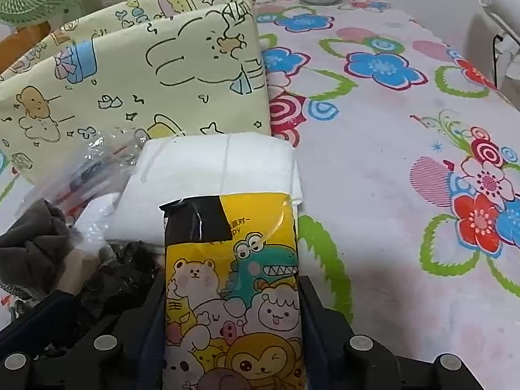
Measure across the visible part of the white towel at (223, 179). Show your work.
True size ≈ 9.1 cm
Endpoints: (118, 202), (295, 164)
Apparent size = √((295 - 118)² + (202 - 164)²) = 181 px
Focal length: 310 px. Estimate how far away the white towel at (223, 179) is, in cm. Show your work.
Depth = focal length · true size / apparent size = 310 · 9.1 / 181 = 15.6 cm
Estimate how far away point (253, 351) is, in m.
0.090
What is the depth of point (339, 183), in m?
0.170
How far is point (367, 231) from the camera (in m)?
0.147
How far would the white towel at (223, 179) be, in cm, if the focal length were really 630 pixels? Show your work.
Depth = focal length · true size / apparent size = 630 · 9.1 / 181 = 31.7 cm
